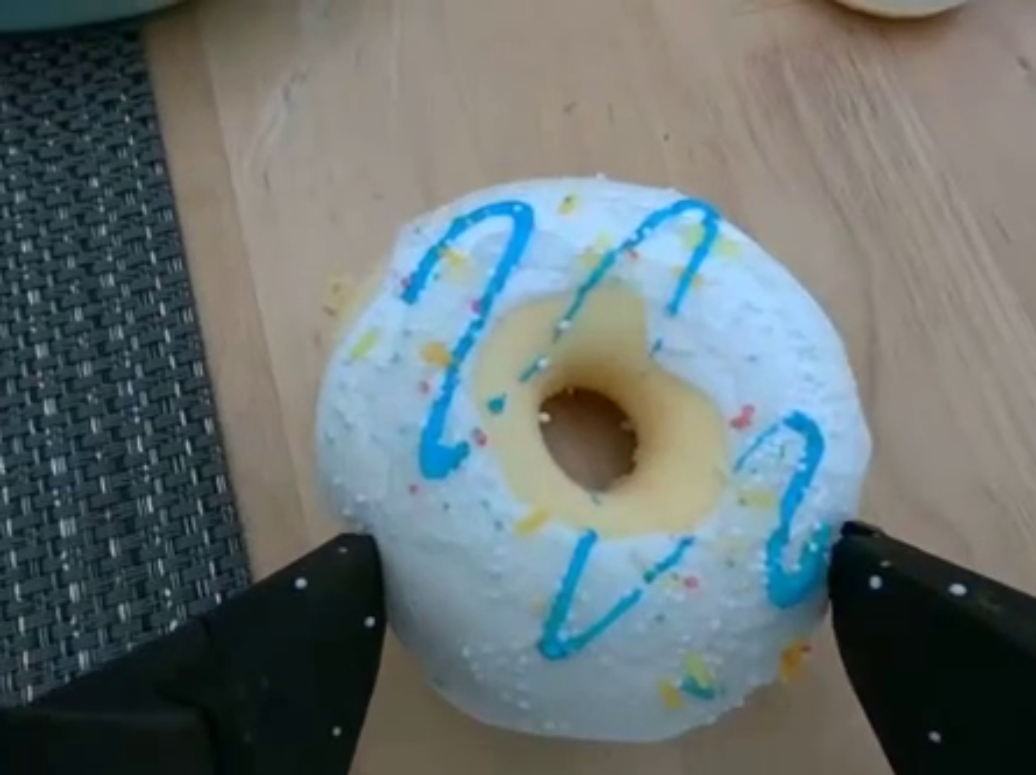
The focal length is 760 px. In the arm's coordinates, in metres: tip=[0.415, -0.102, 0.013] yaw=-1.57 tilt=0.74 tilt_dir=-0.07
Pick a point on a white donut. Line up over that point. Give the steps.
White donut: at (601, 613)
Spot straight below the gripper: (611, 553)
Gap right in the image: about -0.004 m
Gap up in the image: about -0.010 m
Image right, in the arm's axes = (cos(yaw), sin(yaw)) = (cos(-1.57), sin(-1.57)) = (0.001, -1.000)
Image up, in the arm's axes = (-sin(yaw), cos(yaw)) = (1.000, 0.001)
Move = gap right * image right + gap up * image up = -0.004 * (0.001, -1.000) + (-0.010) * (1.000, 0.001) = (-0.010, 0.004) m
Goal = tip + move = (0.415, -0.102) + (-0.010, 0.004) = (0.405, -0.098) m
Length of the move = sqrt((-0.010)^2 + 0.004^2) = 0.011 m
Lined up already (within 0.02 m)? 0.011 < 0.02, so yes
